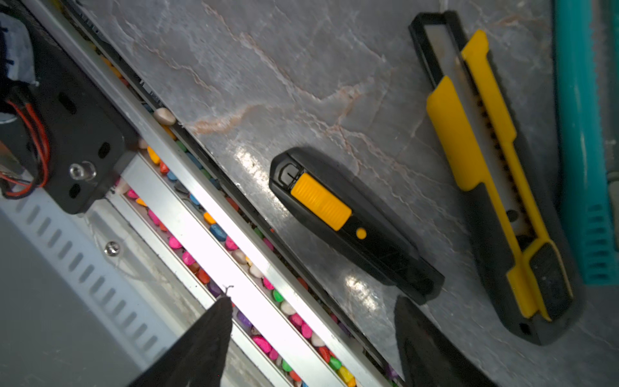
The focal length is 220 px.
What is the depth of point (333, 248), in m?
0.13
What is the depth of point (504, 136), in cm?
9.5
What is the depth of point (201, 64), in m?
0.12
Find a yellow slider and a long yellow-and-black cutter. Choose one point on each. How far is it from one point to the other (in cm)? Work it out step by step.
Yellow slider: at (321, 201), depth: about 11.1 cm
Long yellow-and-black cutter: at (496, 187), depth: about 10.2 cm
Offset across the image: about 8.2 cm
Depth offset = 11.1 - 10.2 = 0.9 cm
Total distance = sqrt(offset across the image^2 + depth offset^2) = sqrt(8.2^2 + 0.9^2) = 8.2 cm
